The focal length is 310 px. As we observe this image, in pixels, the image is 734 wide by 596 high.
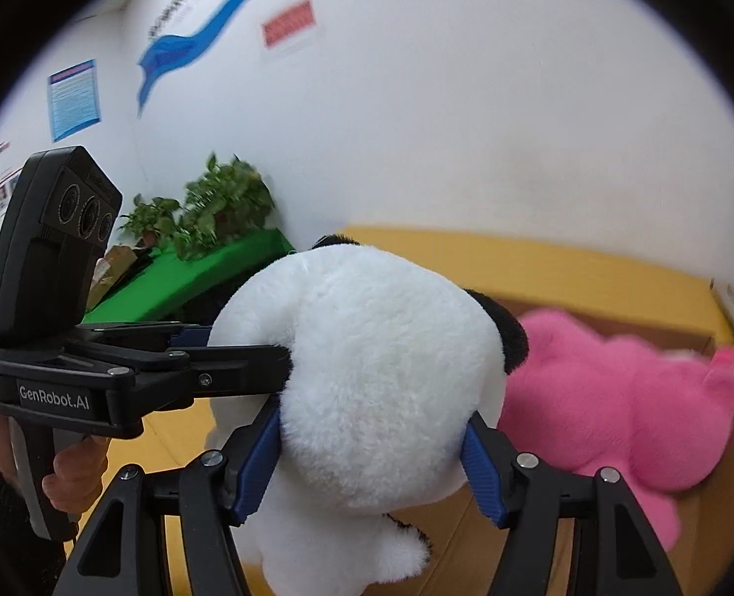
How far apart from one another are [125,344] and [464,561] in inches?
10.96

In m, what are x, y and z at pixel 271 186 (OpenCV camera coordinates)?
(-0.368, -0.434, 1.084)

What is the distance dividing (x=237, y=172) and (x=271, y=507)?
115.6cm

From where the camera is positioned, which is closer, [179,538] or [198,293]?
[179,538]

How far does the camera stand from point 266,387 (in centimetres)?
10.3

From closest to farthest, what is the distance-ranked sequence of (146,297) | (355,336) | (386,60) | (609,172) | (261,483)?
1. (261,483)
2. (355,336)
3. (609,172)
4. (386,60)
5. (146,297)

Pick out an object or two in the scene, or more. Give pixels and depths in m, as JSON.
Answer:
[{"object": "pink toy", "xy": [624, 400], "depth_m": 0.165}]

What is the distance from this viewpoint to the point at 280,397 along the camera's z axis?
106mm

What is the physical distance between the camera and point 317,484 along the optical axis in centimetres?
9.6

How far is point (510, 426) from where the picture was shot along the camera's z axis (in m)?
0.207

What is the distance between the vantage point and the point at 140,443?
32.7 centimetres

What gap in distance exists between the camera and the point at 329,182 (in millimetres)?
941

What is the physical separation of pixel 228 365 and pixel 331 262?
0.177 ft

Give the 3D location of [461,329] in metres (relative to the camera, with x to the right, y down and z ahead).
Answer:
(0.035, 0.011, 0.108)

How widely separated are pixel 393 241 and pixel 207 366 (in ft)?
2.419

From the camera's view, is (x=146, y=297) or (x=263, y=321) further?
(x=146, y=297)

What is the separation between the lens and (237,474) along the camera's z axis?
0.214 ft

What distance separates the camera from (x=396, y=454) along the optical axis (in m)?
0.096
